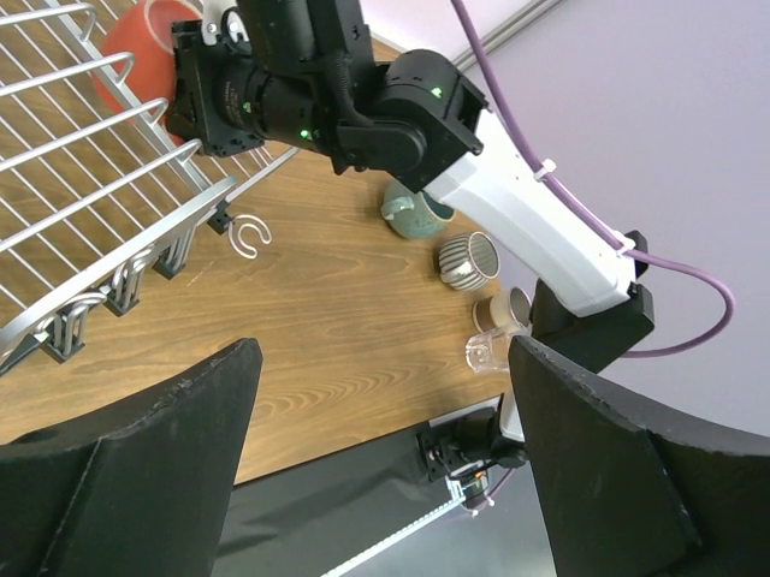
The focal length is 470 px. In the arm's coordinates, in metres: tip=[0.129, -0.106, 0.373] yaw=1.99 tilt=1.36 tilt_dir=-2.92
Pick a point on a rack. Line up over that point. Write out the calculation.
Rack: pixel (146, 191)
Spot straight below the gripper: (88, 437)
Error right in the image ~ -0.005 m, after correcting for the viewing angle (in raw pixels, the point is right of the landing spot)
Error up in the image ~ 0.241 m
Image right, in the arm's axes = (cos(yaw), sin(yaw)) = (cos(1.99), sin(1.99)) = (-0.407, 0.913)
Image up, in the arm's axes = (-sin(yaw), cos(yaw)) = (-0.913, -0.407)
Move = error right * image right + error up * image up = -0.005 * (-0.407, 0.913) + 0.241 * (-0.913, -0.407) = (-0.218, -0.103) m
Goal = tip + move = (0.129, -0.106) + (-0.218, -0.103) = (-0.089, -0.209) m
Distance to move = sqrt((-0.218)**2 + (-0.103)**2) = 0.241 m
Lined up before moving (within 0.02 m)? 0.241 >= 0.02, so no
